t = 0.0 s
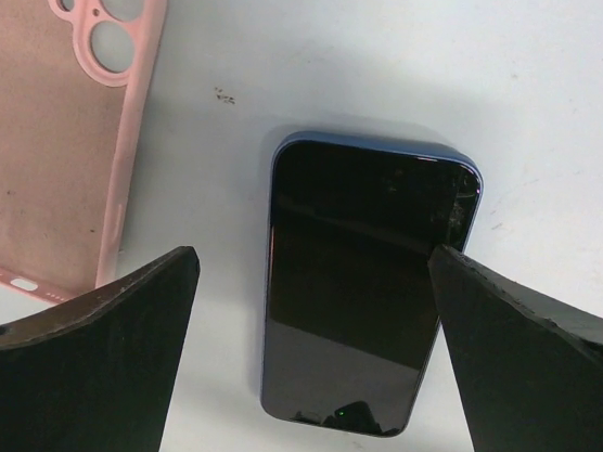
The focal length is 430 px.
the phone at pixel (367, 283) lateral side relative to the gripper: right
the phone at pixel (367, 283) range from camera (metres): 0.167
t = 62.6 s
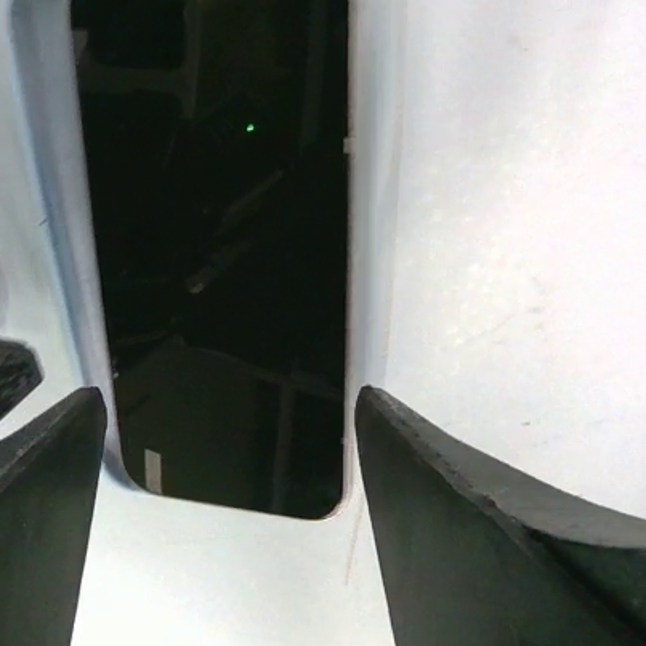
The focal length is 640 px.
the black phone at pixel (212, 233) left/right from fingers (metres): left 0.004
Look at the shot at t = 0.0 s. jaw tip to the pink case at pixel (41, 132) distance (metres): 0.114
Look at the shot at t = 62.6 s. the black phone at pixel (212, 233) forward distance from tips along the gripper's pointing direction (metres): 0.052
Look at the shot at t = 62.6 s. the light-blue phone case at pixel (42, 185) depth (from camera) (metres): 0.185
